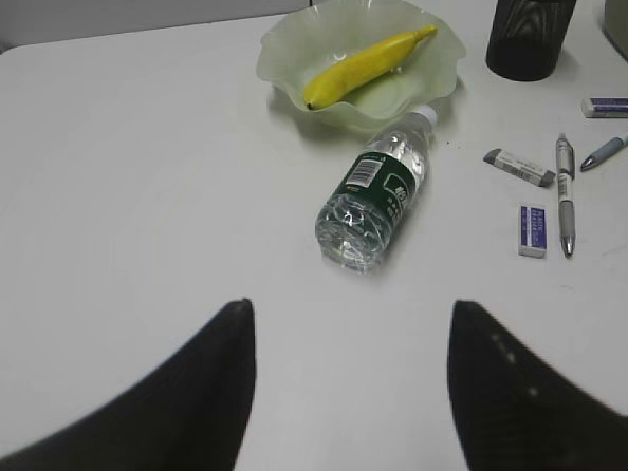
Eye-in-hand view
> Which way should I slide the picture under the crop box to centre the eraser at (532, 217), left or right?
Left.
> Of the white cap at (426, 111) and the eraser, how many sit further right in the photo than the eraser: none or one?
None.
